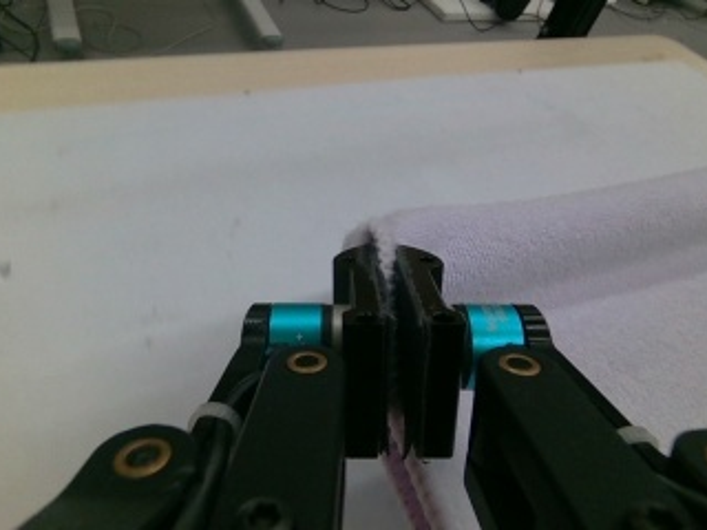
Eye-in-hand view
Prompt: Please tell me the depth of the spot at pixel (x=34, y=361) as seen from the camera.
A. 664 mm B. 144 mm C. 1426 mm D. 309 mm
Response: B.

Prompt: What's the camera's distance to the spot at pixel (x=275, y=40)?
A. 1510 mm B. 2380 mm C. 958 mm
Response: A.

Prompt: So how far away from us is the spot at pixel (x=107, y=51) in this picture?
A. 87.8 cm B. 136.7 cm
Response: B.

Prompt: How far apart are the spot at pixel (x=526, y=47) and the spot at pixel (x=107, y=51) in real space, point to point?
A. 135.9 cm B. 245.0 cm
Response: A.

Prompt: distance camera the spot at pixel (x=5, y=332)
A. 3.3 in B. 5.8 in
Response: B.

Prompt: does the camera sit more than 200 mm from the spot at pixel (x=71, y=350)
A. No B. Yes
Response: A.

